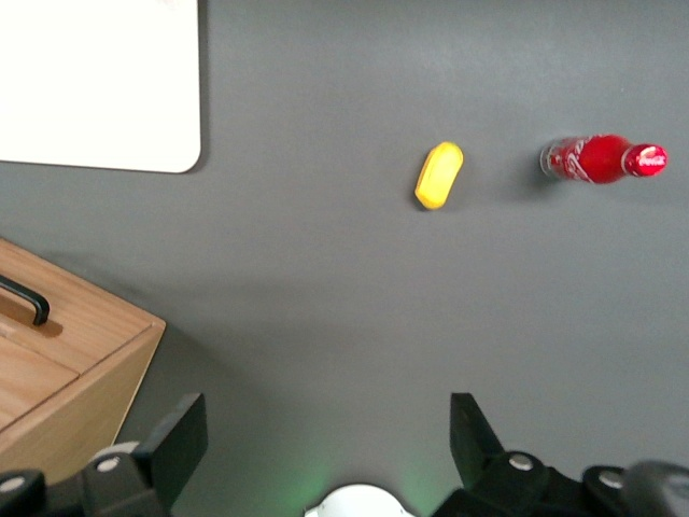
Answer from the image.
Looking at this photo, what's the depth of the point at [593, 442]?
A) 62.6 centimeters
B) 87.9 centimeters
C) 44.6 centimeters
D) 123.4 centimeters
A) 62.6 centimeters
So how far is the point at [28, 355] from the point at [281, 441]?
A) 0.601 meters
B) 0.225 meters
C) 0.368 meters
C) 0.368 meters
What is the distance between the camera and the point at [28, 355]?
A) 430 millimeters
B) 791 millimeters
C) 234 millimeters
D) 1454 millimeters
A) 430 millimeters
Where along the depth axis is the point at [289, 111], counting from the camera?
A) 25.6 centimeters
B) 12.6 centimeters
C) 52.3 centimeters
C) 52.3 centimeters
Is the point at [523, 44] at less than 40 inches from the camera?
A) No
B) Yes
B) Yes
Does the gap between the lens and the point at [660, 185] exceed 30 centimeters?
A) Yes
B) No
A) Yes
